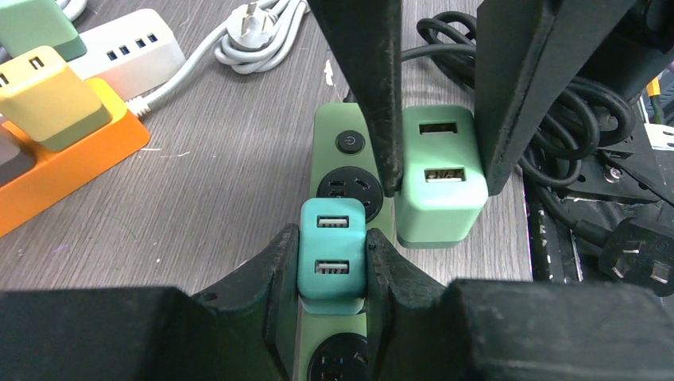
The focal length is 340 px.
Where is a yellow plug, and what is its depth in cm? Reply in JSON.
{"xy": [48, 95], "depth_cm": 18.1}
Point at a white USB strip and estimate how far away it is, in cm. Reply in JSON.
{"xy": [135, 48], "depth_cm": 24.9}
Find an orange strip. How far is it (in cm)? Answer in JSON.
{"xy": [79, 155], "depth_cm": 21.4}
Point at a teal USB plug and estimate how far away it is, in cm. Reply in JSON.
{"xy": [331, 258], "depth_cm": 12.4}
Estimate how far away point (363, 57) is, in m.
0.07
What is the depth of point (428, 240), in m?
0.12
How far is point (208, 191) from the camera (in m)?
0.23
